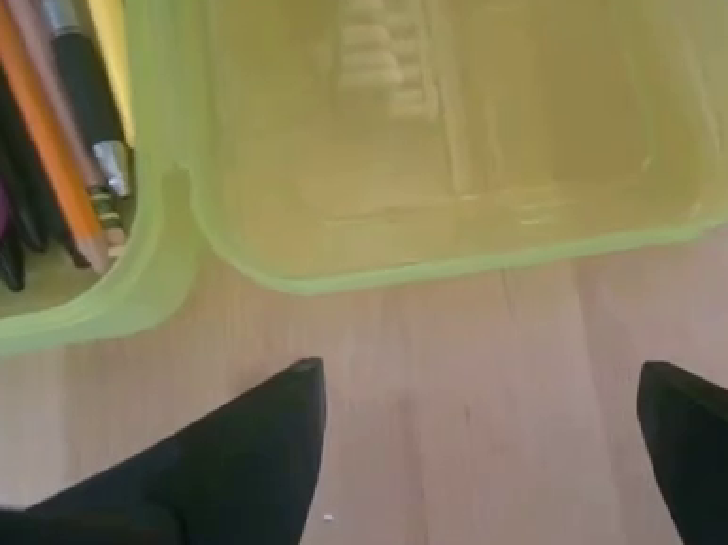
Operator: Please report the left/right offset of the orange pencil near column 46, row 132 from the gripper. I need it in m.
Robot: left 0.12m
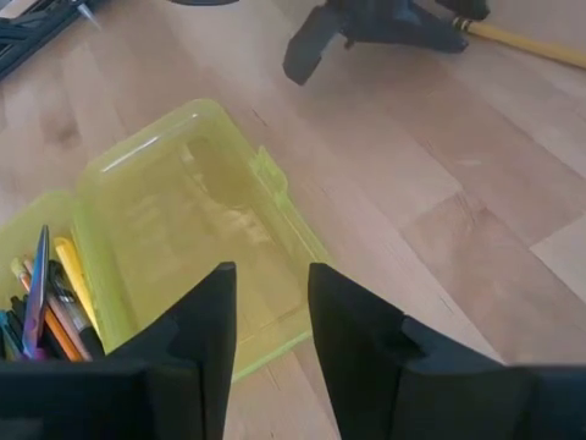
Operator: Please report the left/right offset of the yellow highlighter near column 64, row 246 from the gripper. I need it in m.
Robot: left 0.16m
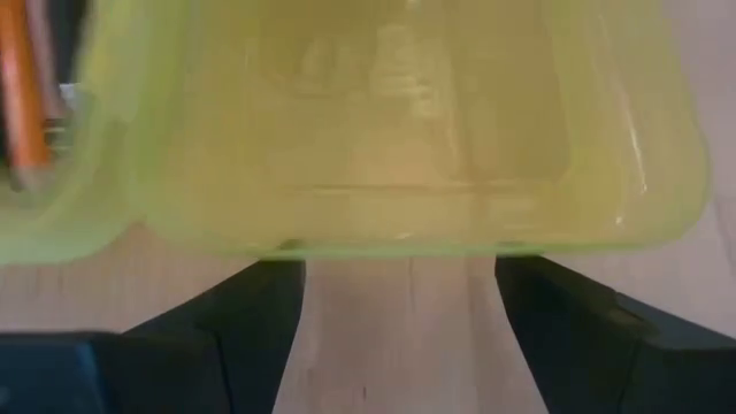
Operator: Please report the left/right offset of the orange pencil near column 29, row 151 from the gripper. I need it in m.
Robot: left 0.11m
